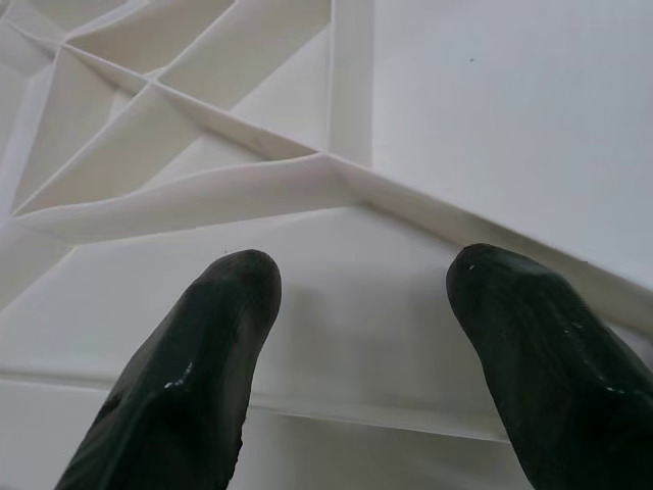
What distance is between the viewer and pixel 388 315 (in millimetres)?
114

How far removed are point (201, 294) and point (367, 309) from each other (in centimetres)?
5.6

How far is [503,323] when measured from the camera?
0.073 meters

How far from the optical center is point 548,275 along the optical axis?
7.2 cm

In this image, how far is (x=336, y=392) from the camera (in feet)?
0.359

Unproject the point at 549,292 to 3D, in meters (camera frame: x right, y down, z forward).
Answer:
(0.036, 0.008, 0.067)

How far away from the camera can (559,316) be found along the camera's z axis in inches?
2.46

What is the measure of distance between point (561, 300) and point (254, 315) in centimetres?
5.3

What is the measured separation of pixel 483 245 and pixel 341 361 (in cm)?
4.9

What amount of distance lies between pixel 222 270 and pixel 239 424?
0.096 feet

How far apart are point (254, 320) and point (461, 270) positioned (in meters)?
0.045

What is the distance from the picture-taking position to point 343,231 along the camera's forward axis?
0.433 ft

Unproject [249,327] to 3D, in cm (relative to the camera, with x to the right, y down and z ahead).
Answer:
(-1.5, 1.5, 7.6)

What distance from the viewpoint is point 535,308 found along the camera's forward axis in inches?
2.59

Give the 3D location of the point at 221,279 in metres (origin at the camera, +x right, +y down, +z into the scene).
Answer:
(-0.020, 0.007, 0.077)

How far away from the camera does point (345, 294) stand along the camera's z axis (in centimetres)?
12.2

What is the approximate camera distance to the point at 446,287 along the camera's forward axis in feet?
0.341
